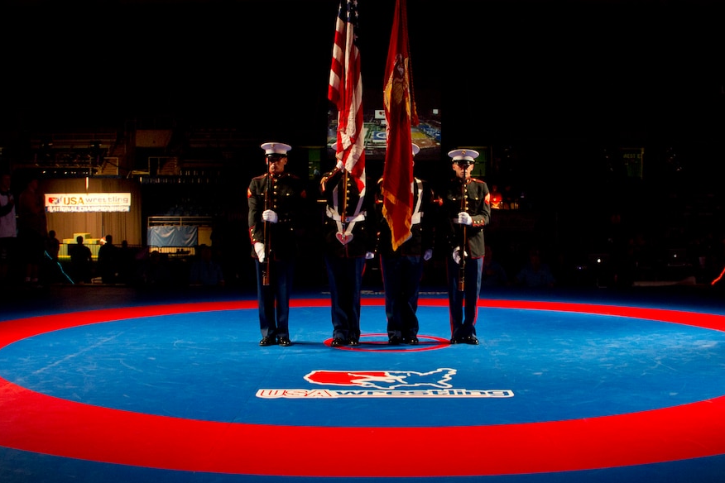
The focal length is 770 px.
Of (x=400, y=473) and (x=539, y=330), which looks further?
(x=539, y=330)

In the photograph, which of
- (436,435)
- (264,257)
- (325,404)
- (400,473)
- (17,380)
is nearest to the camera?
(400,473)

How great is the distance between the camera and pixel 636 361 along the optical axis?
24.2 ft

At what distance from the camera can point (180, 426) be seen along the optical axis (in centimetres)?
487

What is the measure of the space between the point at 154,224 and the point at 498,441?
22458mm

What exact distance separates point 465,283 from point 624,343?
1884 millimetres

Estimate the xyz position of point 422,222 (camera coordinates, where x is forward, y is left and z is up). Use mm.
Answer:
(8962, -701, 218)

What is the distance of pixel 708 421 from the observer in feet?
16.2

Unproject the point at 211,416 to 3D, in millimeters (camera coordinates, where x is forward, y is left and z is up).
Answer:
(5139, 1006, -1166)

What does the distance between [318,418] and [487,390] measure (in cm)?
156

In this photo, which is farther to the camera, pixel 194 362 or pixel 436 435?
pixel 194 362

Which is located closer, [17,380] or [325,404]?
[325,404]

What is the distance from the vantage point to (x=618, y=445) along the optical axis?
4385 mm

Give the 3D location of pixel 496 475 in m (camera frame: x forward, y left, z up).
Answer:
(3.85, -0.67, -1.17)

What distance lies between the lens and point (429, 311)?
39.8 ft

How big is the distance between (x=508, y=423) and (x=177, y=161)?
23934 mm

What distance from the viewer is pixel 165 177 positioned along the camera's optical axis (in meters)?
25.4

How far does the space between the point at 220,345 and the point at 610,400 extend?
4419 mm

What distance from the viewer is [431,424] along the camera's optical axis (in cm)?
487

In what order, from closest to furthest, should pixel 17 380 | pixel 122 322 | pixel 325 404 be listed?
pixel 325 404 → pixel 17 380 → pixel 122 322

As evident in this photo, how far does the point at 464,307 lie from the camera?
345 inches

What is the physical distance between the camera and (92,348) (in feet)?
27.0

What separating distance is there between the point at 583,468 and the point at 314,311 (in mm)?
8390
